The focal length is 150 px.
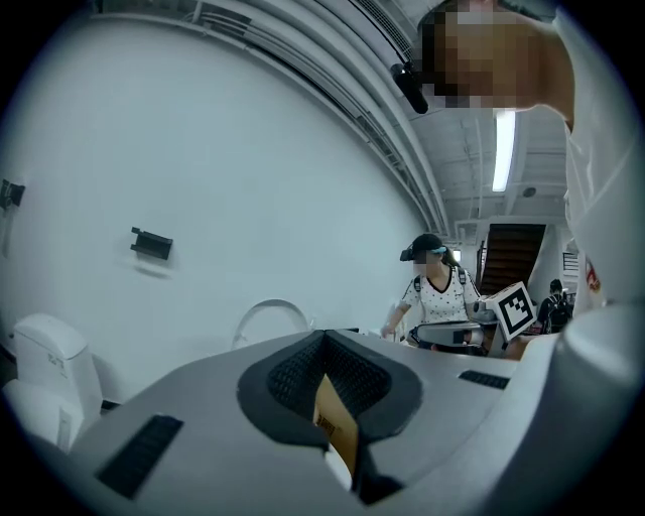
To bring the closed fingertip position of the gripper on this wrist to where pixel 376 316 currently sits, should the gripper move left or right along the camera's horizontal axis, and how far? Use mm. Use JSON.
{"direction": "right", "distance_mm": 613}

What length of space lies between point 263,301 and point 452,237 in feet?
13.394

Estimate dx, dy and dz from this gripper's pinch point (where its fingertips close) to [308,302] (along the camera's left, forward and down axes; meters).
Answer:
(0.094, 0.891, 0.259)

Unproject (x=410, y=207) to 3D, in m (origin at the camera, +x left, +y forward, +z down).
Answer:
(-1.455, 2.215, -0.813)

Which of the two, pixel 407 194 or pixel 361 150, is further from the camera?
pixel 407 194

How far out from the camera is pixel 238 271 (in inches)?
28.10

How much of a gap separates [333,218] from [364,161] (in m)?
0.800

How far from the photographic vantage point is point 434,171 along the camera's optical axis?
175.1 cm

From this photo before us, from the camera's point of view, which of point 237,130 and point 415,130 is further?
point 415,130

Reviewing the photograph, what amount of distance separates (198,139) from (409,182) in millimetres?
2306

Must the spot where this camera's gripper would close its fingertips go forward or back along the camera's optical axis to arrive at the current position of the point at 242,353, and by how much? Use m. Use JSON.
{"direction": "back", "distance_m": 0.040}

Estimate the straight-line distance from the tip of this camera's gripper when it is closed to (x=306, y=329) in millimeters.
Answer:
637

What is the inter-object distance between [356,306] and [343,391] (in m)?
1.350

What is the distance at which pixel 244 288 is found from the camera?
735mm

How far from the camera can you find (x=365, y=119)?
1111 millimetres

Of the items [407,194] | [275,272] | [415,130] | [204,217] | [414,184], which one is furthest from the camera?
[407,194]

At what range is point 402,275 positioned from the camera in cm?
205.7

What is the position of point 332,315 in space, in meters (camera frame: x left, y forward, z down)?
(-0.082, 1.144, 0.465)

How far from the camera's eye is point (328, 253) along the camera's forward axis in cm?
109.6

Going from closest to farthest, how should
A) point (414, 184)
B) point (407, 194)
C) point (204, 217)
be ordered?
1. point (204, 217)
2. point (414, 184)
3. point (407, 194)

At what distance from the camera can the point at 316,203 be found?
3.312ft

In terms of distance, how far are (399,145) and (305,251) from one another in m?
1.409

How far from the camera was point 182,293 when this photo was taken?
544mm

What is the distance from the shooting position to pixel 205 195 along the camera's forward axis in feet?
1.914

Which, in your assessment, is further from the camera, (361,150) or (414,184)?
(414,184)

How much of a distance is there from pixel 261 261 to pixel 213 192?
1.396ft

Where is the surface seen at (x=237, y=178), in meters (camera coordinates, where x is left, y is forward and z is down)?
(0.432, 0.673, -0.400)
